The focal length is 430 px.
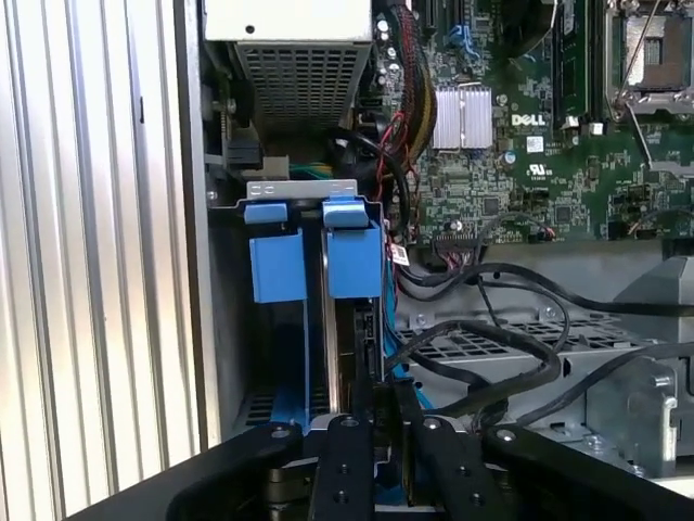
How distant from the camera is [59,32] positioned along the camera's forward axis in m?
0.299

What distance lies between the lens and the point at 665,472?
0.191 metres

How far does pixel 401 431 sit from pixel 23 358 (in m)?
0.313

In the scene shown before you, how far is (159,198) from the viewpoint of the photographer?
31.5cm

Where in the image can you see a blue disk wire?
[389, 341]

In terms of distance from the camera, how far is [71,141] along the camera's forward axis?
0.997 ft

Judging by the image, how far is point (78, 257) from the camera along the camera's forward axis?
30.7cm

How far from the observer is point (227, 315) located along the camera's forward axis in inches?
7.55

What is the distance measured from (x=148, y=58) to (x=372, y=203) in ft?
0.797

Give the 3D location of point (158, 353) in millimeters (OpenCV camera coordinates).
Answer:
(-139, 65, 317)

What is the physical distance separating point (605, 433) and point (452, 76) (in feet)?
0.824

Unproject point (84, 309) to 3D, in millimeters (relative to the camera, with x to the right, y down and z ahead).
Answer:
(-190, 32, 309)

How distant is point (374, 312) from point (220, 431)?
7.5 centimetres

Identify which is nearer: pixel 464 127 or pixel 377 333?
pixel 377 333

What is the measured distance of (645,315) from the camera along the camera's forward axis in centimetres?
27.3

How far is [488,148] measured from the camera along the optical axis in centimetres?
31.6

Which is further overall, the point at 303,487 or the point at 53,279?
the point at 53,279

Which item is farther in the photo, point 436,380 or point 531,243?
point 531,243
